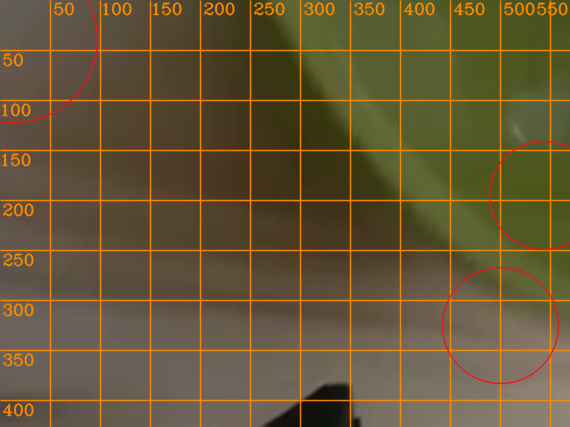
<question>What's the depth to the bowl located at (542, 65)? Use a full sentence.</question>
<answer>Looking through the camera, the bowl located at (542, 65) is about 22.8 cm away.</answer>
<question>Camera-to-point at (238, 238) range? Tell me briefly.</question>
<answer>The point at (238, 238) sits 18.9 cm from the camera.</answer>
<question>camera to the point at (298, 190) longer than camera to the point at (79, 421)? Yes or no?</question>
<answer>Yes.</answer>
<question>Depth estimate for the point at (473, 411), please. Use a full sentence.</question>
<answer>Looking through the camera, the point at (473, 411) is about 21.2 cm away.</answer>
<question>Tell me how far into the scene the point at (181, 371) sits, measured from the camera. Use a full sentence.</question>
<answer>Measured from the camera, the point at (181, 371) is 17.7 cm away.</answer>
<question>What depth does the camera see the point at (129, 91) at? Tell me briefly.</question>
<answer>The point at (129, 91) sits 18.4 cm from the camera.</answer>
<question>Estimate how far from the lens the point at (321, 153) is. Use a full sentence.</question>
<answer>The distance between the lens and the point at (321, 153) is 20.4 cm.</answer>
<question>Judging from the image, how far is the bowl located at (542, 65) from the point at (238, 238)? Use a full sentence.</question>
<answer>The estimated distance from the point at (238, 238) to the bowl located at (542, 65) is 10.9 cm.</answer>
